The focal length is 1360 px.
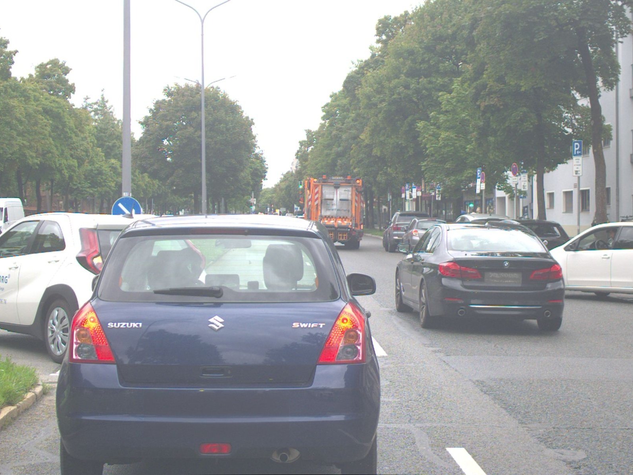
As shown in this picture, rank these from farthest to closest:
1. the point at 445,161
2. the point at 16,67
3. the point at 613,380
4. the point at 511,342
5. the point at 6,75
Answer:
the point at 16,67, the point at 6,75, the point at 445,161, the point at 511,342, the point at 613,380

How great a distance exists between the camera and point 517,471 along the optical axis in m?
8.21

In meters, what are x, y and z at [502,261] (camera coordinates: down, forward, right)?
(0.29, 16.49, 2.25)

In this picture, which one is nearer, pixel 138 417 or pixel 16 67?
pixel 138 417

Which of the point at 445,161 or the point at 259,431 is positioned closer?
the point at 259,431

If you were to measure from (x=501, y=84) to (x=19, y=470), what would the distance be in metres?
33.3

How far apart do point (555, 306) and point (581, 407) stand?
5640mm

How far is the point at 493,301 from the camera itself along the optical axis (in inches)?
657

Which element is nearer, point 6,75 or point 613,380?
point 613,380

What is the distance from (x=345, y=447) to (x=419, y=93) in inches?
2074

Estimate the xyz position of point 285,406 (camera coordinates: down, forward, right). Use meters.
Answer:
(0.82, 6.65, -0.15)

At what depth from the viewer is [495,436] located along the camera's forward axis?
940 centimetres

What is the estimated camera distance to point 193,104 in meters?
76.9

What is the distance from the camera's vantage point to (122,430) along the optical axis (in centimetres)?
668

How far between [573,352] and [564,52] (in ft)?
65.4

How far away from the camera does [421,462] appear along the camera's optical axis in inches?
333

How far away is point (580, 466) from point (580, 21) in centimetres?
2870

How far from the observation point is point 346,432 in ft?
21.9

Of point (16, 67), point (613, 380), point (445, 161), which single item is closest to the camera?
point (613, 380)

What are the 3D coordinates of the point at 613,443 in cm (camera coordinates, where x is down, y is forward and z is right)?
(138, 917, 200)

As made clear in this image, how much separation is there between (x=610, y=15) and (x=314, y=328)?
27394mm

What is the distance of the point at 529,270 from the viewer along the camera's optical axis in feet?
54.9

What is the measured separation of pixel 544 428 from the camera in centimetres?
972
